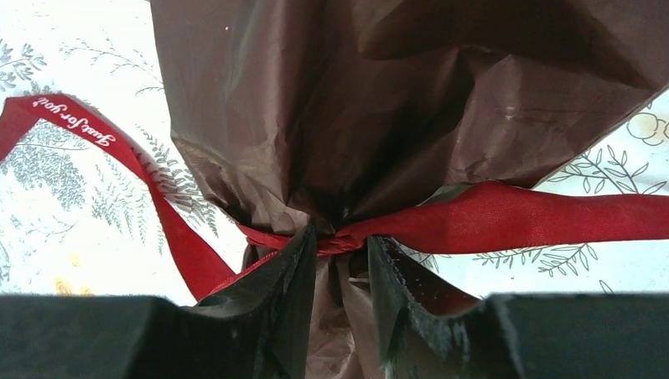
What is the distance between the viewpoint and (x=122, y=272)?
30.5 cm

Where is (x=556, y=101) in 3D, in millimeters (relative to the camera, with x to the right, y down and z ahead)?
(61, -25, 98)

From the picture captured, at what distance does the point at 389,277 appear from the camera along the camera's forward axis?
0.091 metres

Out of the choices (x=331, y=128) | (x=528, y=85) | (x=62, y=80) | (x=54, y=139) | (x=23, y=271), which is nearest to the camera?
(x=528, y=85)

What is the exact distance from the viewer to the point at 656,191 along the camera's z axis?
0.422 feet

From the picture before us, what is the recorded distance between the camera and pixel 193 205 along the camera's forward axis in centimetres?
24.2

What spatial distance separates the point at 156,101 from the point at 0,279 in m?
0.376

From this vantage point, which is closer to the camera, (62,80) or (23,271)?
(62,80)

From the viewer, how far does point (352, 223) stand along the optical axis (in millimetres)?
139

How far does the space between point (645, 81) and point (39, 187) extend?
0.418m

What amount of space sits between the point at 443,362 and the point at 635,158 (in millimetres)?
129

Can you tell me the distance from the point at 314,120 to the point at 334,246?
52mm

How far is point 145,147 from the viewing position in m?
0.248

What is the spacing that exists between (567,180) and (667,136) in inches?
1.33

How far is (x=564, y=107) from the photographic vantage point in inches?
3.86

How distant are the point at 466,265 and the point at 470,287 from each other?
11mm

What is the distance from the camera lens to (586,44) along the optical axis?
8.7cm

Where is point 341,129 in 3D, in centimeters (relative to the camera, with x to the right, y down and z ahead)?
(0.2, -2.0, 12.2)

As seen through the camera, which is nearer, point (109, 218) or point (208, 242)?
point (208, 242)

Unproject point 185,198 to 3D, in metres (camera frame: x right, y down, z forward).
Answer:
(-0.099, 0.006, 0.243)

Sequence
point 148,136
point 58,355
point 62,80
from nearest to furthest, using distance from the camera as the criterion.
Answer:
point 58,355
point 148,136
point 62,80

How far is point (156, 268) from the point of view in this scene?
28.2 centimetres

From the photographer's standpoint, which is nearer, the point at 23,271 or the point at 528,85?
the point at 528,85
